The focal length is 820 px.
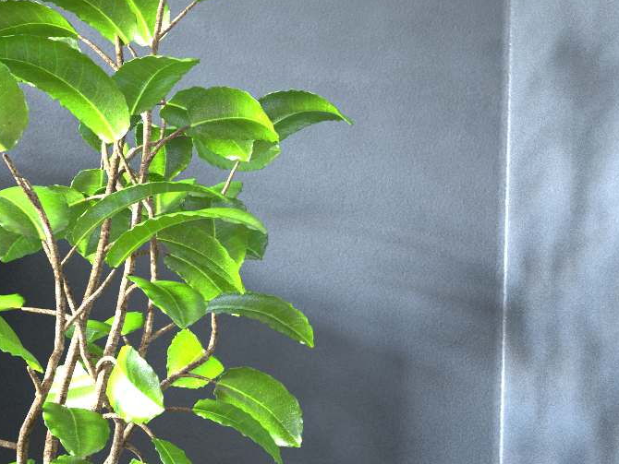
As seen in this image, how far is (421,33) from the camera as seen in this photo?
2471 mm

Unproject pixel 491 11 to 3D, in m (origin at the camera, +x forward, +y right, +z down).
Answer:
(2.54, 0.56, -0.68)

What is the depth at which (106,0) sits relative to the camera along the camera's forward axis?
147 centimetres

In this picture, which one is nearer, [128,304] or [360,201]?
[128,304]

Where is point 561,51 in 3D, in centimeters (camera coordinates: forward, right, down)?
(218, 67, -49)

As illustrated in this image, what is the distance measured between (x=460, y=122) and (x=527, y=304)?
0.60 metres

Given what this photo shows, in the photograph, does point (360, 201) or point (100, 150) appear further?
point (360, 201)

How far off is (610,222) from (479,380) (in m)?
0.65

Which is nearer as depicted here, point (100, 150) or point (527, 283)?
point (100, 150)

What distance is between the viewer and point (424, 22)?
2482 mm

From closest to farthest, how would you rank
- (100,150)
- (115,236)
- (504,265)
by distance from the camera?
(115,236) < (100,150) < (504,265)

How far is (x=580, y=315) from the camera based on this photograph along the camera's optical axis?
1.90 meters

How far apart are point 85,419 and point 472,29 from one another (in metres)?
1.81

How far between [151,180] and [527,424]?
1166mm

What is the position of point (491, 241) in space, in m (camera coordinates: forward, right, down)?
(2.36, 0.53, 0.03)

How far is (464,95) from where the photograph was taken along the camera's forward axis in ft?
8.04

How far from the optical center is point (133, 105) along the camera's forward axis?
4.53 feet

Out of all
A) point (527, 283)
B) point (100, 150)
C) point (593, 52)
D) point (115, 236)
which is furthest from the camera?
point (527, 283)

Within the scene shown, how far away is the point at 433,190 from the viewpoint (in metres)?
2.36

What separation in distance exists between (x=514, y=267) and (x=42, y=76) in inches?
56.2

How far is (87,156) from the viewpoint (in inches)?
85.9

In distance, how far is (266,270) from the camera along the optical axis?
2.21 metres

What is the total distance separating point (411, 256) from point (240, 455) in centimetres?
72
